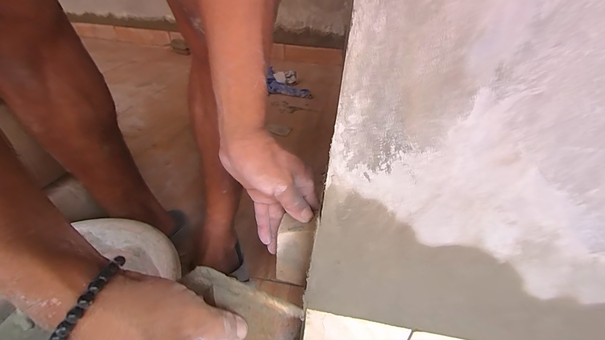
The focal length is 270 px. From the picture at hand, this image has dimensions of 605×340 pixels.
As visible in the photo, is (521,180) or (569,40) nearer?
(569,40)

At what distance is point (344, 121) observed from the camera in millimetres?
179

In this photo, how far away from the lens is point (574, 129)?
159 millimetres

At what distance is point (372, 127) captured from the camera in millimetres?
179

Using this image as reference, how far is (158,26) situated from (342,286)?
2.060 meters

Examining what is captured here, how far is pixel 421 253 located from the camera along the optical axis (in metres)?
0.233

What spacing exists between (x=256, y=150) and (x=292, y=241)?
10.7cm

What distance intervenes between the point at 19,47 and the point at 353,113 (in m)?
0.356

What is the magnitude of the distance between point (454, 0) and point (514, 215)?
0.154 metres

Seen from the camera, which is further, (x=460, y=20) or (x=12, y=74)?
(x=12, y=74)

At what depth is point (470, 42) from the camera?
14.4 cm

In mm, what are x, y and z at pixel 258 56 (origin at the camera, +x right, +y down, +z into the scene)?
(-39, -102, 242)

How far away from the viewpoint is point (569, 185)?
17.9 centimetres

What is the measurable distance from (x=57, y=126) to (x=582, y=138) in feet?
1.645

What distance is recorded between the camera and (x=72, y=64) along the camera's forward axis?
32.5 centimetres

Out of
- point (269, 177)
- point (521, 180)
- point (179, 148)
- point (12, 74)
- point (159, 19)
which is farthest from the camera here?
point (159, 19)

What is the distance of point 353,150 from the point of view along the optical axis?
19.0 cm

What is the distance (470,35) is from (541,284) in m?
0.224

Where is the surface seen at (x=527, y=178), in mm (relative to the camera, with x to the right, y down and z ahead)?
(149, 6, 180)

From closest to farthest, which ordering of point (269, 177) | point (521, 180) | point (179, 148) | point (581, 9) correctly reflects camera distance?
point (581, 9) → point (521, 180) → point (269, 177) → point (179, 148)

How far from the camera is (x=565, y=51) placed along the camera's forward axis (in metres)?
0.138

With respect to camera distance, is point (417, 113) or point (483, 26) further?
point (417, 113)

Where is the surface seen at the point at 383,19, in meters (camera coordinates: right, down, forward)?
(0.043, -0.080, 0.144)
